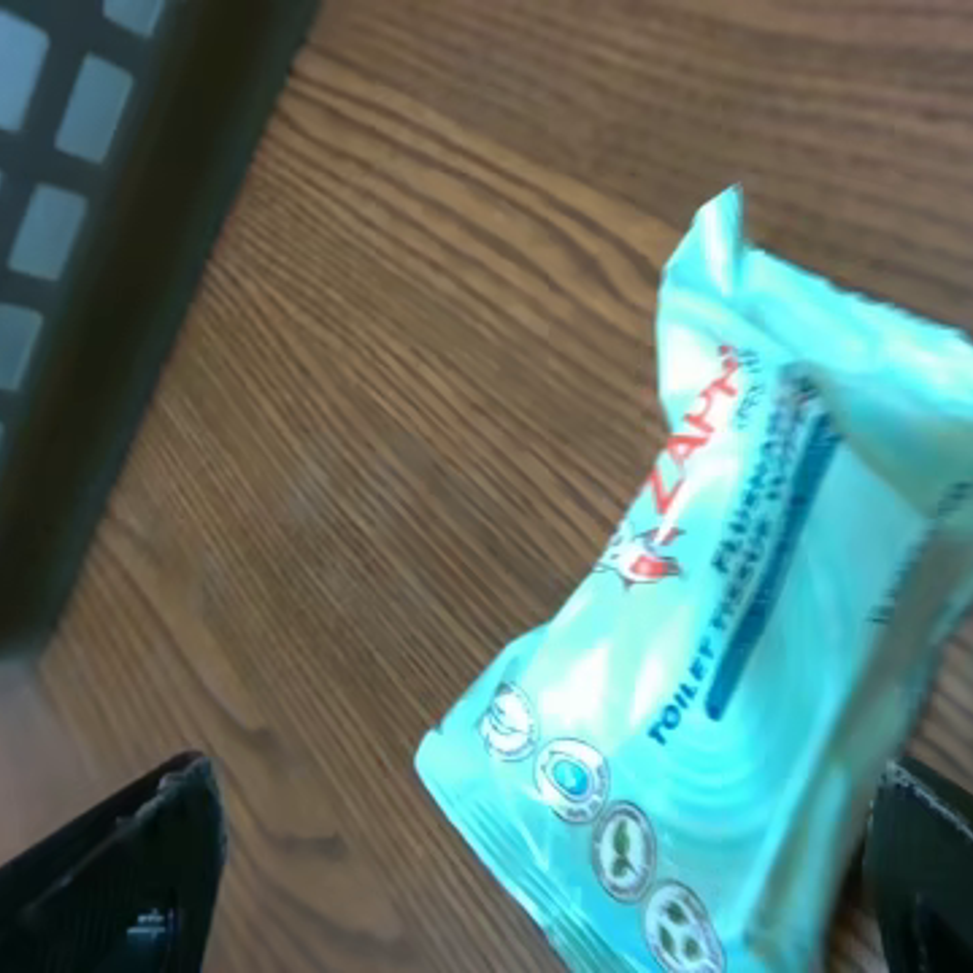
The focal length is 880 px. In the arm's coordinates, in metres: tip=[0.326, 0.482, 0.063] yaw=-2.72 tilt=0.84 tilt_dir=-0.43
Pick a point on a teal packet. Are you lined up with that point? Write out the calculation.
Teal packet: pixel (652, 758)
Where the gripper would land if it went straight down: (702, 763)
Error right in the picture ~ -0.010 m
Error up in the picture ~ 0.000 m
Picture right, in the arm's axes = (cos(yaw), sin(yaw)) = (cos(-2.72), sin(-2.72)) = (-0.912, -0.409)
Picture up, in the arm's axes = (-sin(yaw), cos(yaw)) = (0.409, -0.912)
Move = error right * picture right + error up * picture up = -0.010 * (-0.912, -0.409) + 0.000 * (0.409, -0.912) = (0.009, 0.004) m
Goal = tip + move = (0.326, 0.482) + (0.009, 0.004) = (0.335, 0.486) m
Distance to move = sqrt(0.009**2 + 0.004**2) = 0.010 m
Lined up (within 0.02 m)? 0.010 < 0.02, so yes
